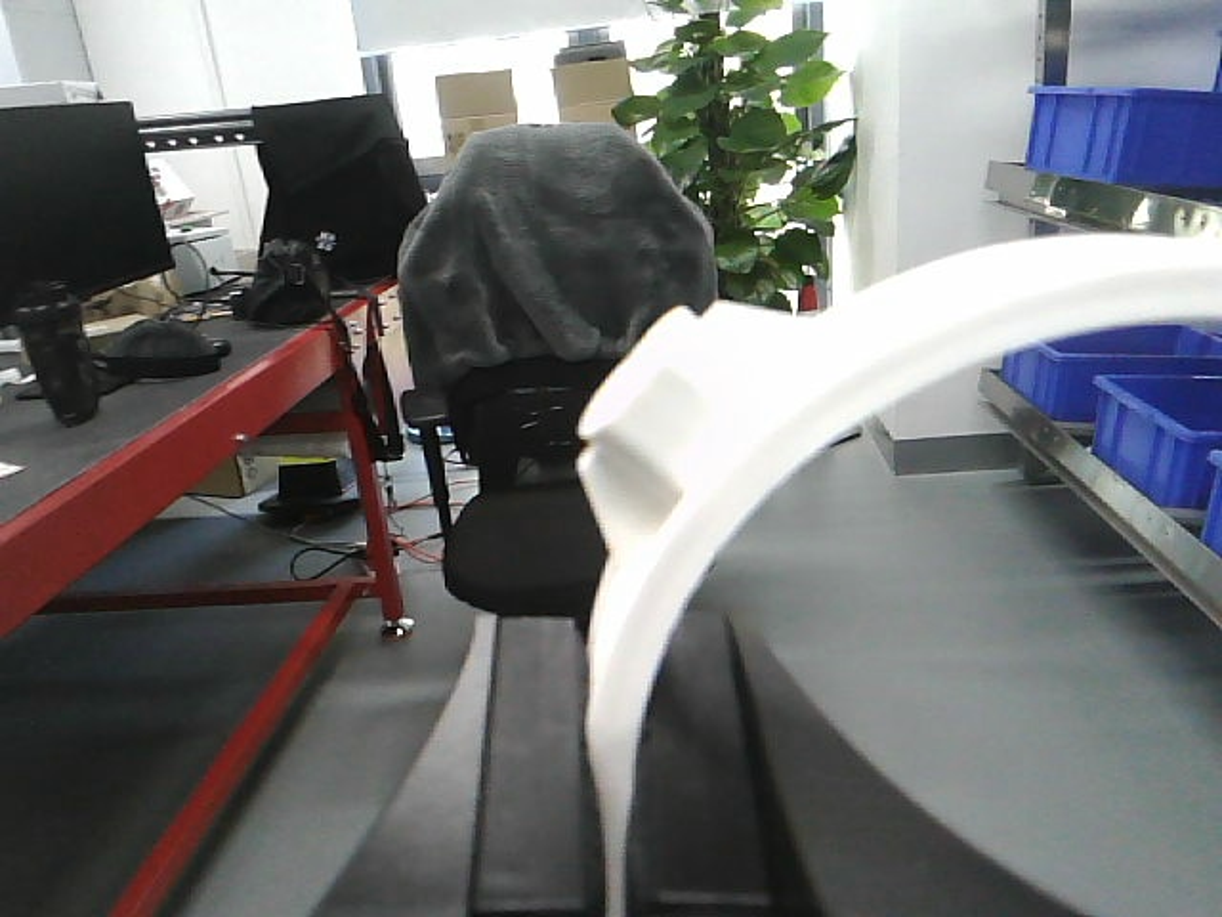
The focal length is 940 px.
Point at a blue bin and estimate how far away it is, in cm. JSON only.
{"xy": [1159, 421], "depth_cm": 168.7}
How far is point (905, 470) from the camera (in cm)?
272.2
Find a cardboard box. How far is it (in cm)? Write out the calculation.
Pixel: (478, 104)
Endpoints: (442, 119), (516, 108)
Apparent span = sqrt((516 - 442)^2 + (119 - 108)^2) = 75 px
Physical span ≈ 23.7 cm
Distance = focal length * physical span / apparent span = 940 * 23.7 / 75 = 297.0 cm
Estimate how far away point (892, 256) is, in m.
2.493
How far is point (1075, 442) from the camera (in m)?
1.963
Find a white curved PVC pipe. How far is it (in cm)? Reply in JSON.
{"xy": [728, 396], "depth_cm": 8.6}
